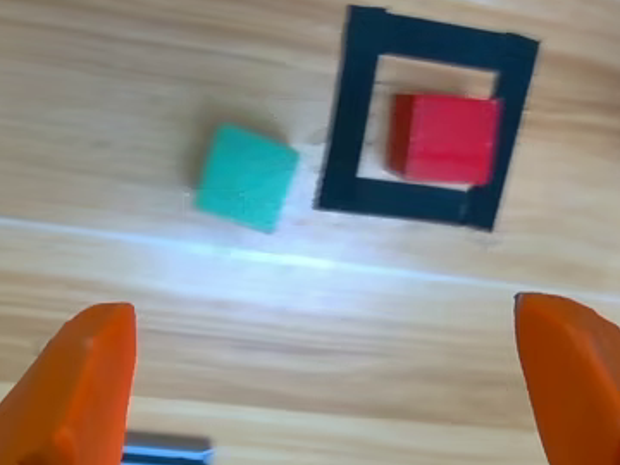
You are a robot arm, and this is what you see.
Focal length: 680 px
How wide should I open the fingers to get around the green cube? I need it in millimeters. Answer in a sentence. Answer: The width of the green cube is 41 millimeters.
how far away is the green cube from the camera in this shot
I need it in millimeters. Answer in a sentence. Answer: The green cube sits 312 millimeters from the camera.
